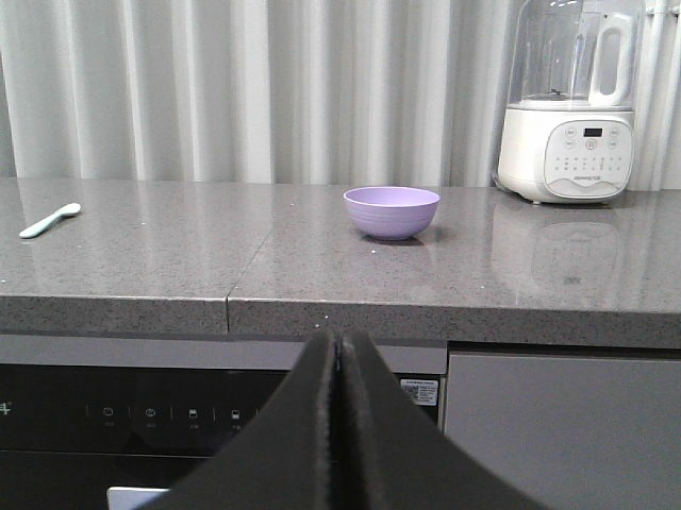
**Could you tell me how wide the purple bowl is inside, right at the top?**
13 cm.

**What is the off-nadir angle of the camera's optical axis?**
71°.

